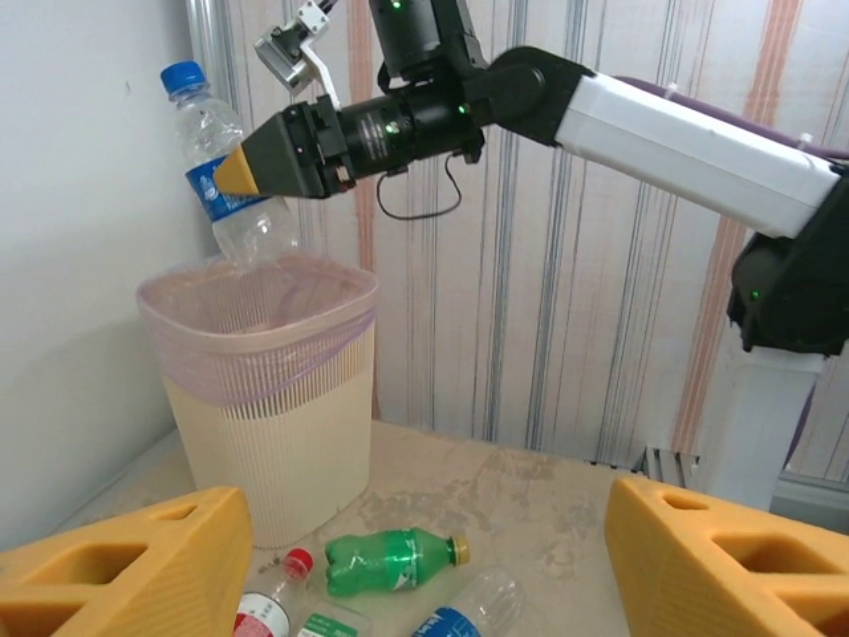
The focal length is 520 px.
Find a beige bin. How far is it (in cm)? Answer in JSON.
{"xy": [265, 412], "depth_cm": 53.5}
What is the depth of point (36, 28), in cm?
62.6
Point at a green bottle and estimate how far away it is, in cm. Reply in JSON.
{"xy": [385, 558], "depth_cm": 55.7}
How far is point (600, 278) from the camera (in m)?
0.749
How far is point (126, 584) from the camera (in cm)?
6.1
